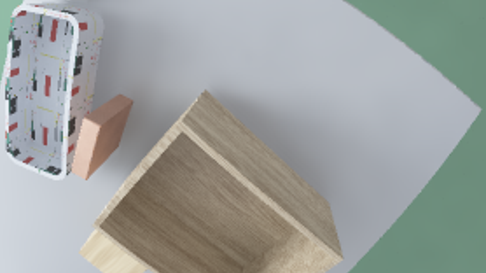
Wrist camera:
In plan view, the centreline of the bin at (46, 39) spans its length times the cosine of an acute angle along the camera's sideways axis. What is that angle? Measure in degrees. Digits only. 74
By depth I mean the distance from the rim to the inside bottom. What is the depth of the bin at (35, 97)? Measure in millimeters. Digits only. 44
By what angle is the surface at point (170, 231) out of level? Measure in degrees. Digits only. 90
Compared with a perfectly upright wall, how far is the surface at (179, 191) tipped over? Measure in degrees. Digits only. 90
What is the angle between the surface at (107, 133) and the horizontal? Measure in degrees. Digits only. 90
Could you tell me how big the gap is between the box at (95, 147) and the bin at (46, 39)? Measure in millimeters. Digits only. 22
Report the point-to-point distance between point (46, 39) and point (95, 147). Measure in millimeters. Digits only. 150
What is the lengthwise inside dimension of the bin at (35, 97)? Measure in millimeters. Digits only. 167
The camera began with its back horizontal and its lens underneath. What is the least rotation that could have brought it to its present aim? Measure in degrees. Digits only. 22
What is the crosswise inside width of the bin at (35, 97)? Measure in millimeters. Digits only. 77
